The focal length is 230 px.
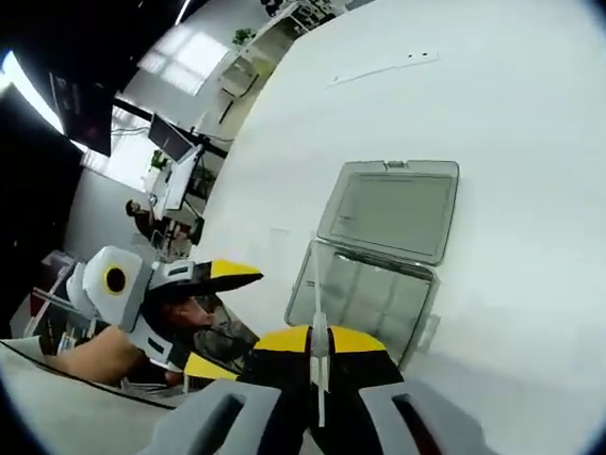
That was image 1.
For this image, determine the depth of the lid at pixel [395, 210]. 24.7cm
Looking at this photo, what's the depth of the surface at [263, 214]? 47.8cm
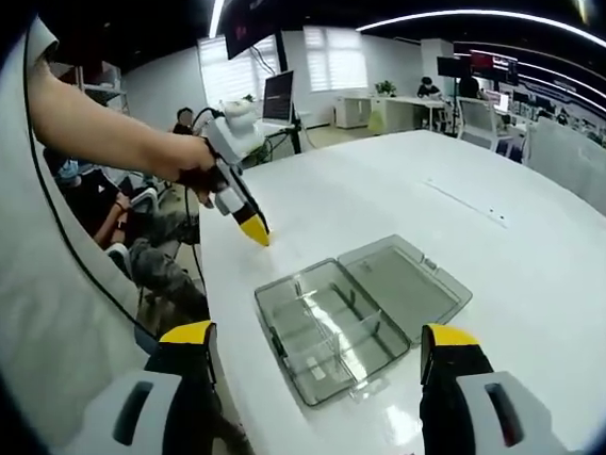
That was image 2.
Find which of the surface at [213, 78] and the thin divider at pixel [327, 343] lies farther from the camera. The surface at [213, 78]
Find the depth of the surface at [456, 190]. 48.8cm
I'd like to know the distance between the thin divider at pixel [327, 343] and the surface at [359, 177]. 49.9cm
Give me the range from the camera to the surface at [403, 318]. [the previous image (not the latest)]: 21.8cm
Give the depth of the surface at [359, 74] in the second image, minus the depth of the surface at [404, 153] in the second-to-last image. 389.7cm
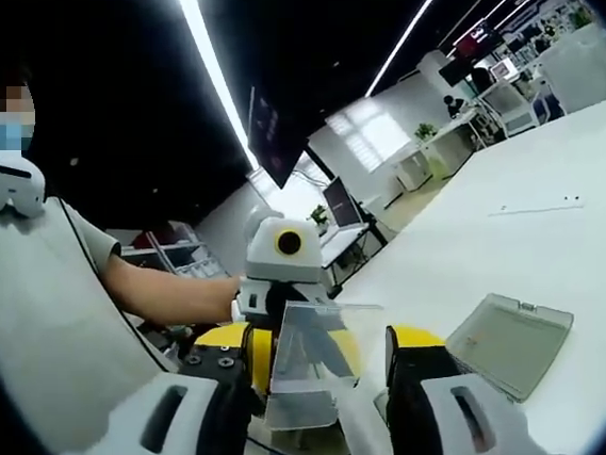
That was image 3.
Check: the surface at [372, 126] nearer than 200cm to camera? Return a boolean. False
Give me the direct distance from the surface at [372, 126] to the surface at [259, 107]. 462.1cm
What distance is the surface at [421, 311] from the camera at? 39.2cm
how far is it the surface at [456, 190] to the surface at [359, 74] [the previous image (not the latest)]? 512.0cm
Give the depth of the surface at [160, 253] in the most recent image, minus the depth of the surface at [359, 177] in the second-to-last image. 132.3cm
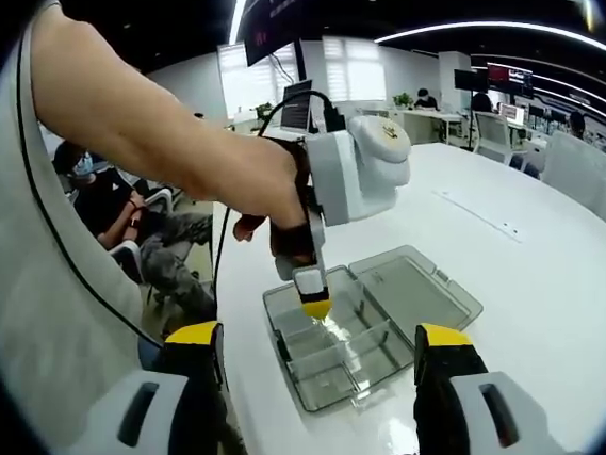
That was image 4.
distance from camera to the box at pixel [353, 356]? 22.3cm
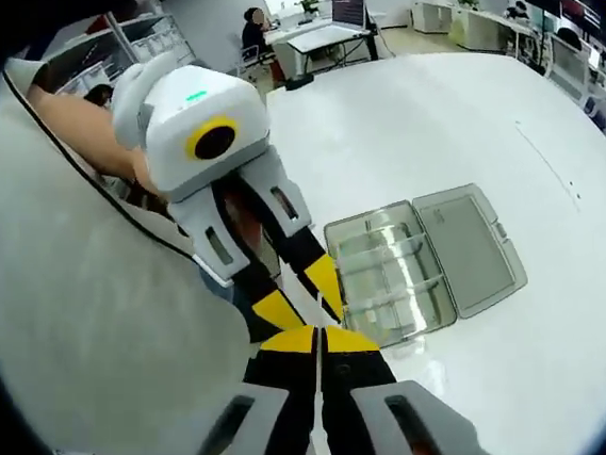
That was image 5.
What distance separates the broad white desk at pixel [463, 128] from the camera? 34.7cm
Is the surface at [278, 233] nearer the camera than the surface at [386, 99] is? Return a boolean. True
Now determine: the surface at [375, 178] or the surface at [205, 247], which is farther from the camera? The surface at [375, 178]
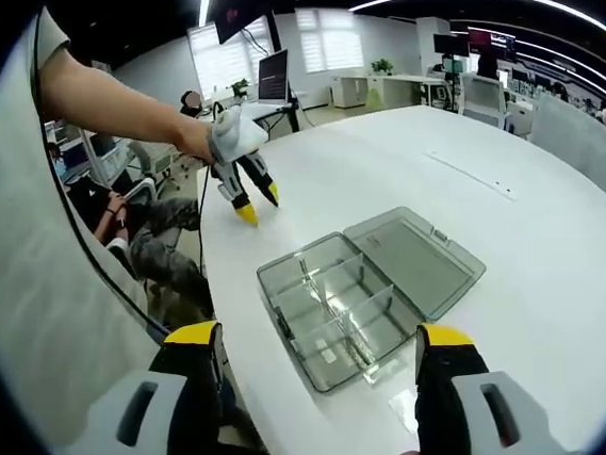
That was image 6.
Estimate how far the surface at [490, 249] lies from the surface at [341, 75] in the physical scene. 531.2cm
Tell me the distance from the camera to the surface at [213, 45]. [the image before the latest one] 237.5cm
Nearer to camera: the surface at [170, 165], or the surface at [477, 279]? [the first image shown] The surface at [477, 279]
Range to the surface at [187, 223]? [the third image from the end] 95.9cm
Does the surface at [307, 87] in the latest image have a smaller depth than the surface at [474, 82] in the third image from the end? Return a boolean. False
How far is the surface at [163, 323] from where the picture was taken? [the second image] 107.4cm
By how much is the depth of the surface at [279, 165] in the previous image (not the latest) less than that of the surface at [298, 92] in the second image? 388.4cm
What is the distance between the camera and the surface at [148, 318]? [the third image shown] 29.5cm
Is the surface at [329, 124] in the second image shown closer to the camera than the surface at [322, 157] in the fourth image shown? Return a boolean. False
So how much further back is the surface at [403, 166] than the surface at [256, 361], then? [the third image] 405.7cm
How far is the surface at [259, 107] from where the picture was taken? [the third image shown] 83.3cm
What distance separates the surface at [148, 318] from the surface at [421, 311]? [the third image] 51.7cm
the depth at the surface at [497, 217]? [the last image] 29.4cm
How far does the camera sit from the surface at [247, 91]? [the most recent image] 259.4cm
